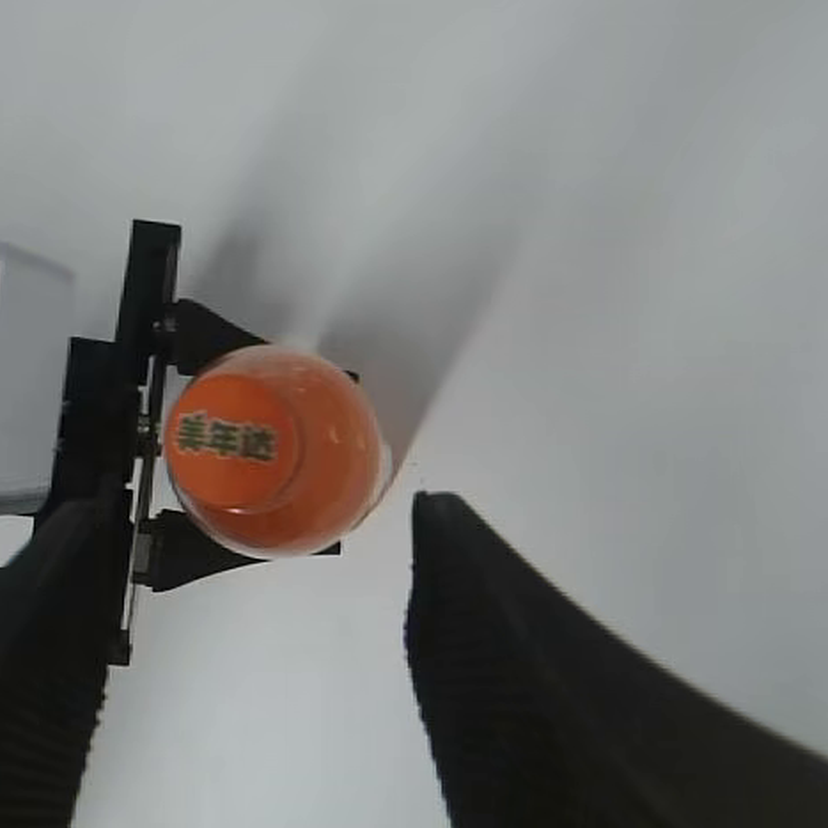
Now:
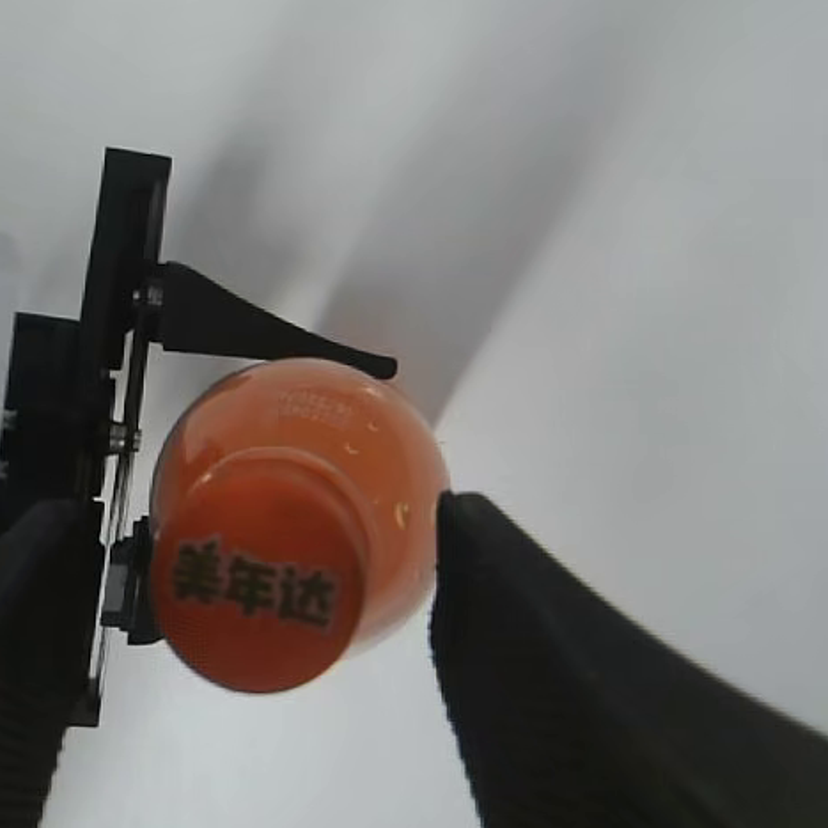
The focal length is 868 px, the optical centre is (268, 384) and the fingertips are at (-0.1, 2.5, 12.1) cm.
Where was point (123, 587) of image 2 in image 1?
[148, 552]
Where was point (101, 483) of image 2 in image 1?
[131, 474]
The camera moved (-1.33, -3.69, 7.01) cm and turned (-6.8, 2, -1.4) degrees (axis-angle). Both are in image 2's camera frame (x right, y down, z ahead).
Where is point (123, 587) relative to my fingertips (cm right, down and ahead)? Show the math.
Match in image 1: (148, 552)
Lens distortion: small
With the camera's turn undone = (148, 552) rotated by (6.8, -2, 1.4) degrees = (116, 444)
Shift in y = 444 − 587 = -143 px
Pixels from centre = 444 − 384 = 60 px
Depth = (focal length × move down − pixels from centre × move ahead) / shift = (868 × (-3.69) − 60 × 7.01) / (-143) = (-3202.92 − 420.6) / (-143) = -3623.52 / (-143) = 25.3 cm
Right of the camera = (x − centre x) × depth / focal length = (123 − 268) × 25.3 / 868 = -4.2 cm
Down from the camera = (y − centre y) × depth / focal length = (587 − 384) × 25.3 / 868 = 5.9 cm
From the fingertips = (right, down, depth) − fingertips = (-4.2, 5.9, 25.3) − (-0.1, 2.5, 12.1) = (-4.1, 3.4, 13.2) cm
Between the fingers? no
